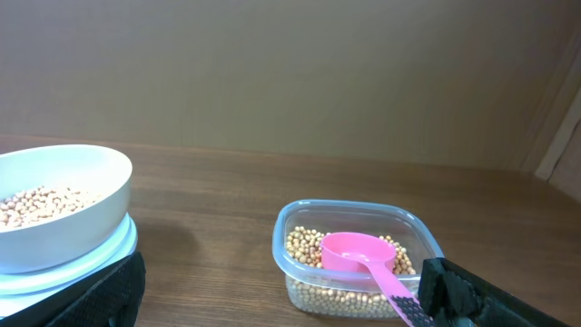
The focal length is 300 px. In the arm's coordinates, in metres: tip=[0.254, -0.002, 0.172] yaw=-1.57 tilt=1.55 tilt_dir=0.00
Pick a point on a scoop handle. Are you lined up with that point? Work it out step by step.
Scoop handle: pixel (402, 300)
Spot straight below the gripper: below the picture
Gap right in the picture ≈ 0.089 m
Gap up in the picture ≈ 0.076 m
Picture right, in the arm's axes = (cos(yaw), sin(yaw)) = (cos(-1.57), sin(-1.57)) = (0.001, -1.000)
Picture up, in the arm's axes = (-sin(yaw), cos(yaw)) = (1.000, 0.001)
Move = gap right × picture right + gap up × picture up = 0.089 × (0.001, -1.000) + 0.076 × (1.000, 0.001) = (0.076, -0.089) m
Target = tip + move = (0.254, -0.002) + (0.076, -0.089) = (0.330, -0.091) m
Length of the move = √(0.076² + (-0.089)²) = 0.117 m
Lined up (within 0.02 m)? 0.117 ≥ 0.02, so no
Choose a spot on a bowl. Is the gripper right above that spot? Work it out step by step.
Bowl: pixel (92, 168)
Spot straight below the gripper: below the picture
Gap right in the picture ≈ -0.237 m
Gap up in the picture ≈ 0.249 m
Picture right, in the arm's axes = (cos(yaw), sin(yaw)) = (cos(-1.57), sin(-1.57)) = (0.001, -1.000)
Picture up, in the arm's axes = (-sin(yaw), cos(yaw)) = (1.000, 0.001)
Move = gap right × picture right + gap up × picture up = -0.237 × (0.001, -1.000) + 0.249 × (1.000, 0.001) = (0.249, 0.237) m
Target = tip + move = (0.254, -0.002) + (0.249, 0.237) = (0.503, 0.235) m
Length of the move = √(0.249² + 0.237²) = 0.344 m
Lined up (within 0.02 m)? 0.344 ≥ 0.02, so no
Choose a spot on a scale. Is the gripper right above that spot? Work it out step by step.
Scale: pixel (27, 287)
Spot straight below the gripper: below the picture
Gap right in the picture ≈ -0.217 m
Gap up in the picture ≈ 0.110 m
Picture right, in the arm's axes = (cos(yaw), sin(yaw)) = (cos(-1.57), sin(-1.57)) = (0.001, -1.000)
Picture up, in the arm's axes = (-sin(yaw), cos(yaw)) = (1.000, 0.001)
Move = gap right × picture right + gap up × picture up = -0.217 × (0.001, -1.000) + 0.110 × (1.000, 0.001) = (0.110, 0.217) m
Target = tip + move = (0.254, -0.002) + (0.110, 0.217) = (0.364, 0.215) m
Length of the move = √(0.110² + 0.217²) = 0.243 m
Lined up (within 0.02 m)? 0.243 ≥ 0.02, so no
